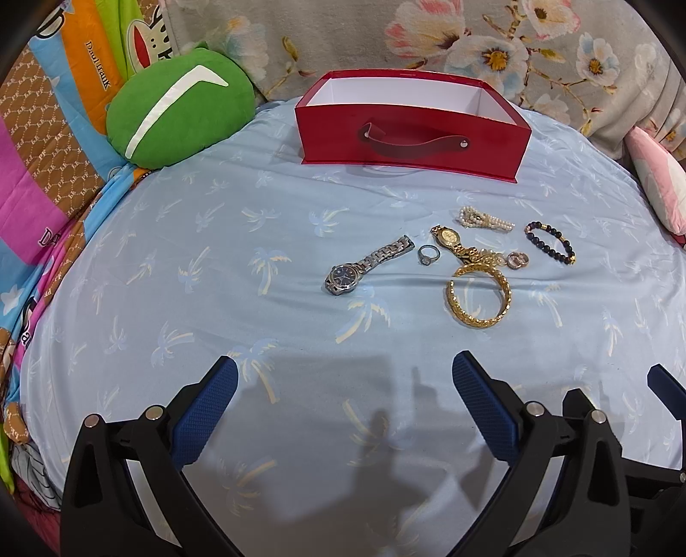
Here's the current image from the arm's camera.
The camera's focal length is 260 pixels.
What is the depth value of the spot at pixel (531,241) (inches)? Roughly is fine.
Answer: approx. 9in
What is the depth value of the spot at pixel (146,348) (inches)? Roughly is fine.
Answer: approx. 7in
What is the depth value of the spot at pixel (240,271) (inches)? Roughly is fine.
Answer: approx. 9in
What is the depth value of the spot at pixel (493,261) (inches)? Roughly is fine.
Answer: approx. 9in
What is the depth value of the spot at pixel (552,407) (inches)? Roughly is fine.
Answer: approx. 5in
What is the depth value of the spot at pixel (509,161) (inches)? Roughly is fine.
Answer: approx. 12in
